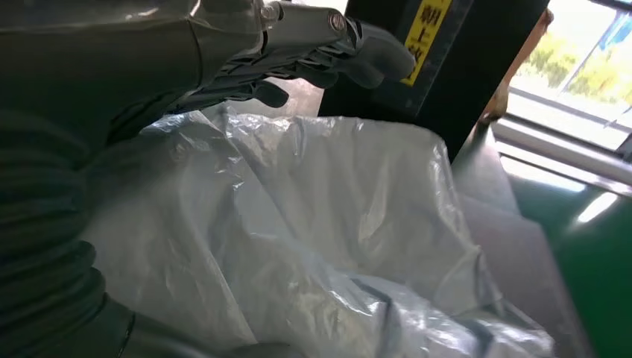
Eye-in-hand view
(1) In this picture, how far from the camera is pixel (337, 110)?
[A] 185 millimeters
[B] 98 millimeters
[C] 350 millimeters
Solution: C
